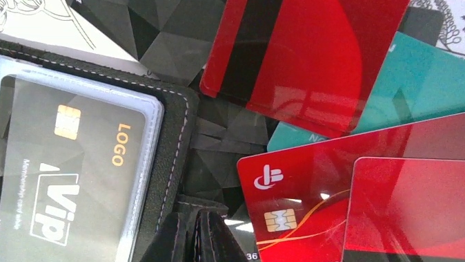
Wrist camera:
If the robot exchanged the positions of the red VIP card at pixel (315,9) and the teal card at pixel (428,83), would the teal card at pixel (428,83) appear on the right or left of the red VIP card at pixel (315,9)?
left

In a left-right mirrored copy of the photo, which side of the red VIP card at pixel (315,9) is the teal card at pixel (428,83) on, right or left?
left

